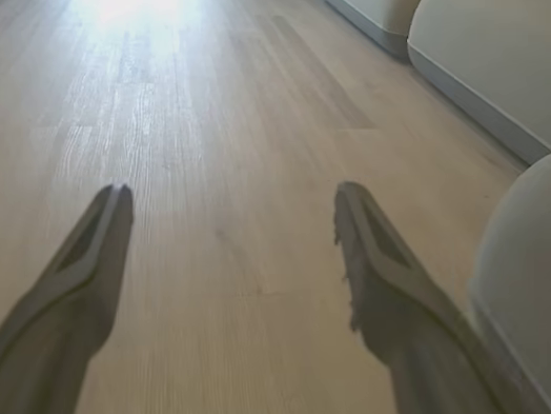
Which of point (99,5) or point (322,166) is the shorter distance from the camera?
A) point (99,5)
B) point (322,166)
B)
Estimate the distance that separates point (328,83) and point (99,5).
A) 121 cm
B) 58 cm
A)
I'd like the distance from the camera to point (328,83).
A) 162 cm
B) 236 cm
A)
